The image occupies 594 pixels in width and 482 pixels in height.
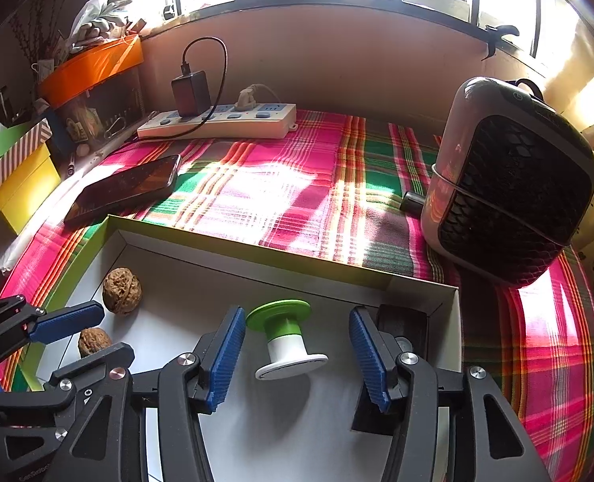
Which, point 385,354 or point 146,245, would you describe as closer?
point 385,354

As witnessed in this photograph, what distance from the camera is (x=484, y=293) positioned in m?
0.140

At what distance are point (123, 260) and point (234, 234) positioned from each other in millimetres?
97

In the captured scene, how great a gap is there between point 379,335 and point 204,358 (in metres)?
0.067

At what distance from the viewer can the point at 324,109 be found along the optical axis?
0.392 metres

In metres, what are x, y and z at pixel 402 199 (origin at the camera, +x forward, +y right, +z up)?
(0.211, 0.098, 0.039)

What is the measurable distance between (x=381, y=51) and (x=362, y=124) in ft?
0.473

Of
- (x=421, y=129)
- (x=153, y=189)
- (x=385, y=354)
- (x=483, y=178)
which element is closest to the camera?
(x=385, y=354)

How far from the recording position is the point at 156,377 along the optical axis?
6.6 cm

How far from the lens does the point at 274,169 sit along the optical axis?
236mm

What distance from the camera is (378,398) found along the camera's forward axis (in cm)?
6.6

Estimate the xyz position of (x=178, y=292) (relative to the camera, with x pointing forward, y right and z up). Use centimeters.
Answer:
(14.5, -7.8, -3.3)

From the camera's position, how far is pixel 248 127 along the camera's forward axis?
280 mm

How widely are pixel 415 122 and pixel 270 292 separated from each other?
39.1 cm

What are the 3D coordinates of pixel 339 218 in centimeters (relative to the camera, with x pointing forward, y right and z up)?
(19.0, 3.3, 1.7)

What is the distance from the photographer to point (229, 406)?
10.2 centimetres

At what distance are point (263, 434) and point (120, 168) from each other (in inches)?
14.13

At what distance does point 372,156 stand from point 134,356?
0.286 meters

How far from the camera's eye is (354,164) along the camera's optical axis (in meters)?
0.247

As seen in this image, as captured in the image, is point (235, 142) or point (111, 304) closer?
point (111, 304)

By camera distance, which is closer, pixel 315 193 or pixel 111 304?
pixel 111 304

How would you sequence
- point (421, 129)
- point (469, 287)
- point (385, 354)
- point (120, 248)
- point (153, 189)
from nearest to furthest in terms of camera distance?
1. point (385, 354)
2. point (469, 287)
3. point (120, 248)
4. point (153, 189)
5. point (421, 129)

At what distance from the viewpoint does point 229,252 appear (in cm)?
13.5
